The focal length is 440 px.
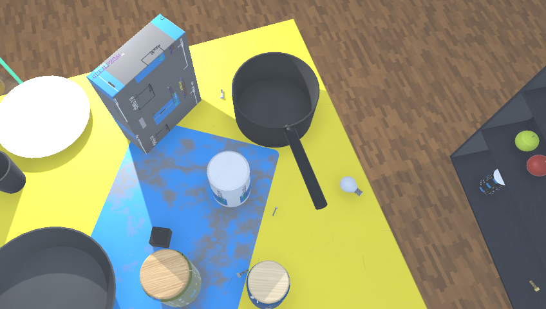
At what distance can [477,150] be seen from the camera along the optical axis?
175.3cm

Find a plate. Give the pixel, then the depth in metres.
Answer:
[42,116], 0.896 metres

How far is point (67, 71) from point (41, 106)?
1.074 metres

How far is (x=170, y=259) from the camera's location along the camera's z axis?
65.5cm

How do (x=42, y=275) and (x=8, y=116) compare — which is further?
(x=8, y=116)

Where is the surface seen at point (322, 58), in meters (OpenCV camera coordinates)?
(0.222, -0.428, 1.938)

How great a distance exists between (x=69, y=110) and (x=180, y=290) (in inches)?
19.12

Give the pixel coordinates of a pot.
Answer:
(278, 103)

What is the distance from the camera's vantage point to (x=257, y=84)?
3.096 ft

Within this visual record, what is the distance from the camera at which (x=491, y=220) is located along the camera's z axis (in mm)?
1665

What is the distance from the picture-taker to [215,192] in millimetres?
777

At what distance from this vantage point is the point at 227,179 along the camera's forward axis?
2.444 ft

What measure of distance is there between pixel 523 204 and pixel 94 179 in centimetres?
130.4

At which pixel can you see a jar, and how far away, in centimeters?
[170,278], 64.5 centimeters

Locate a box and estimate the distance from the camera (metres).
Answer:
[149,83], 0.726 metres

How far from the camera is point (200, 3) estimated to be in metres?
2.034

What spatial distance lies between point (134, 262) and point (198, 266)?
0.384ft

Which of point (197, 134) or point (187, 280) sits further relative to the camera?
point (197, 134)

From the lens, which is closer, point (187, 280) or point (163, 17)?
point (187, 280)

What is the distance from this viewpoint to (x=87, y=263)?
78.5 cm

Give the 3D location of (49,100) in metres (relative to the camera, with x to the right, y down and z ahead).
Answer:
(-0.468, -0.114, 0.912)
